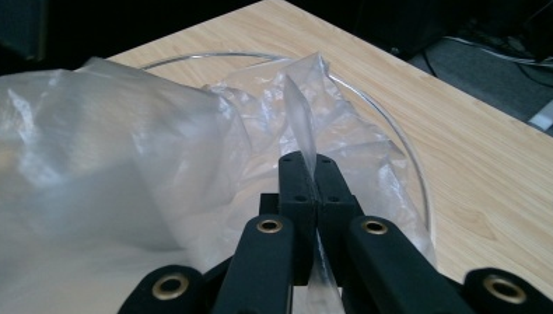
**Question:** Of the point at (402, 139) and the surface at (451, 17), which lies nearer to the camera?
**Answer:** The point at (402, 139)

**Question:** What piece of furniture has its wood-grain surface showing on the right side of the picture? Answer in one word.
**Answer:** Table

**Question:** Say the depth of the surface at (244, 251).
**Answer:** 6.2 cm

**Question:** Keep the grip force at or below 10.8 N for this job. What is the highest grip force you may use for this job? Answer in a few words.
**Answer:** 10.8 N

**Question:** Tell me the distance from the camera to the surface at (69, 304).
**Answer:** 21.8 cm

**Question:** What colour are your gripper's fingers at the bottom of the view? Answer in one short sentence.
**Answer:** The gripper's fingers are black.

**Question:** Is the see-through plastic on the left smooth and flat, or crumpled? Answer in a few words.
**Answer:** Crumpled and loose

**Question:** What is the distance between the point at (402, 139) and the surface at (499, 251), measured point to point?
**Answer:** 14.1 cm

